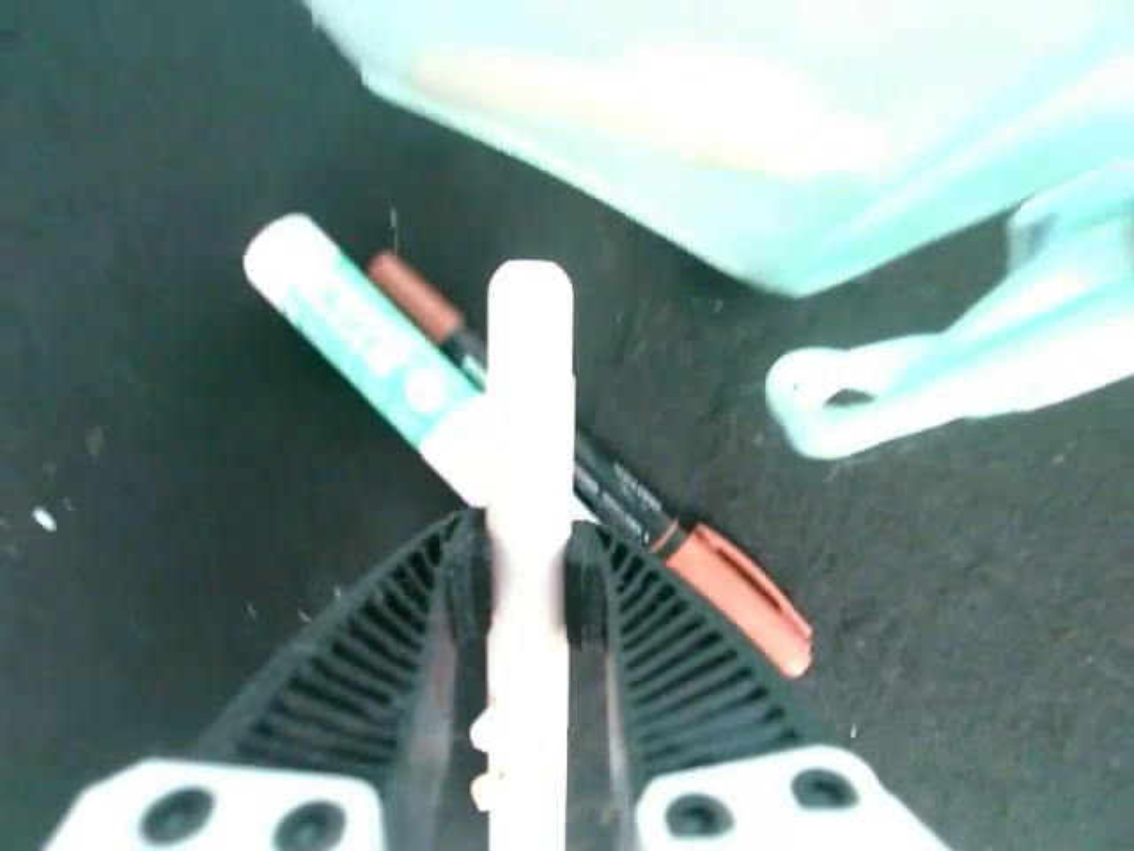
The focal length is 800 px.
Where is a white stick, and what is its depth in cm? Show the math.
Location: (528, 293)
Edges: (493, 555), (562, 555)
Span in the image = 562 - 493 = 69 px
Physical span: about 1.1 cm
Distance = focal length * physical span / span in the image = 800 * 1.1 / 69 = 12.8 cm
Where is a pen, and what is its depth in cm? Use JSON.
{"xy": [699, 554], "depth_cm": 20.3}
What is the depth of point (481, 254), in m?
0.226
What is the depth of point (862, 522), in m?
0.217
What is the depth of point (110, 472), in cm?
21.2
